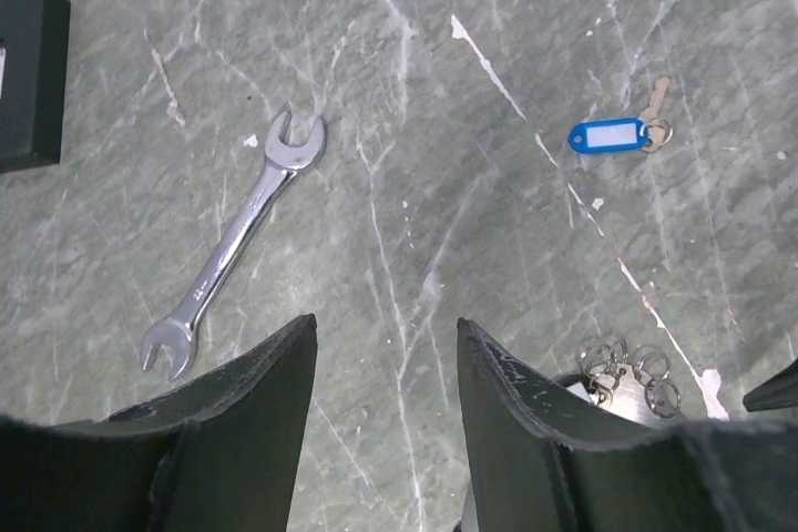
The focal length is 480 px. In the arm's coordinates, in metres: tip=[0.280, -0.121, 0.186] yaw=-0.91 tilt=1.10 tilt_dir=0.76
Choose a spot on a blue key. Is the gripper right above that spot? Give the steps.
Blue key: pixel (607, 135)
Where the gripper would land: (449, 347)
Error right in the image ≈ 0.106 m
Error up in the image ≈ 0.135 m
Image right, in the arm's axes = (cos(yaw), sin(yaw)) = (cos(-0.91), sin(-0.91)) = (0.614, -0.790)
Image up, in the arm's axes = (-sin(yaw), cos(yaw)) = (0.790, 0.614)
Move = error right × image right + error up × image up = 0.106 × (0.614, -0.790) + 0.135 × (0.790, 0.614) = (0.172, -0.001) m
New position = tip + move = (0.280, -0.121) + (0.172, -0.001) = (0.452, -0.122) m
Length of the move = √(0.172² + (-0.001)²) = 0.172 m
Lined up (within 0.02 m)? 0.172 ≥ 0.02, so no
